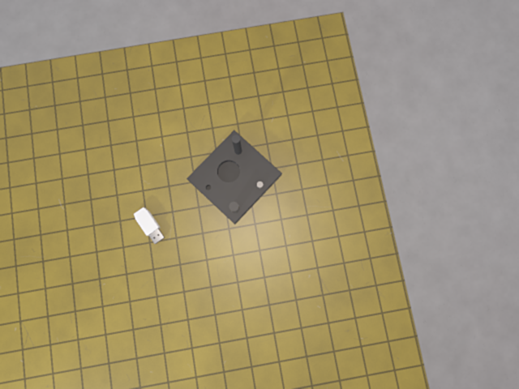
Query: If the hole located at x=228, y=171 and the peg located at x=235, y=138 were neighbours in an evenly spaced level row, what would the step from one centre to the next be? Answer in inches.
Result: 1 inch
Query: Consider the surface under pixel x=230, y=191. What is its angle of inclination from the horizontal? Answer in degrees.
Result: 0°
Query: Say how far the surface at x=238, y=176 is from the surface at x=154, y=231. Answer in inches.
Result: 4 inches
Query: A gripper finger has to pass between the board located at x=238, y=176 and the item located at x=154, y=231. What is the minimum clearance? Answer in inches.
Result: 2 inches
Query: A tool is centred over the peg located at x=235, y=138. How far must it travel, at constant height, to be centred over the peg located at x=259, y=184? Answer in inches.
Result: 2 inches
